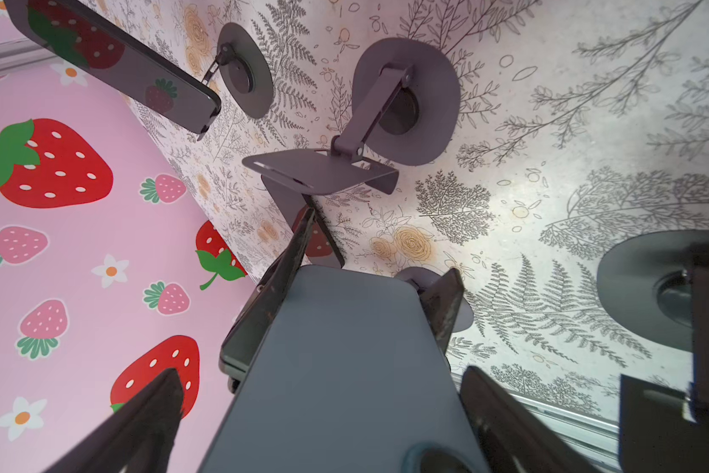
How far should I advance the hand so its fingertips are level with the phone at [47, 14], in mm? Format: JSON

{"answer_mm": 177}

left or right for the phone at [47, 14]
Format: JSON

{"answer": "left"}

